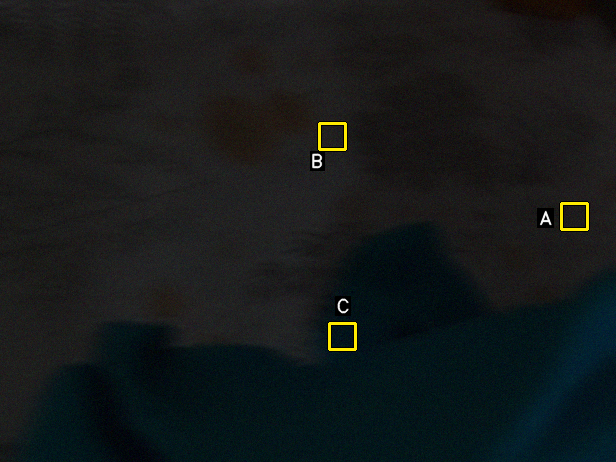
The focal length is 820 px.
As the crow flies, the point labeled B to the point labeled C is 14cm.
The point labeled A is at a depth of 62cm.
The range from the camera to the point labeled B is 51cm.
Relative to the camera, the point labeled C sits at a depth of 44cm.
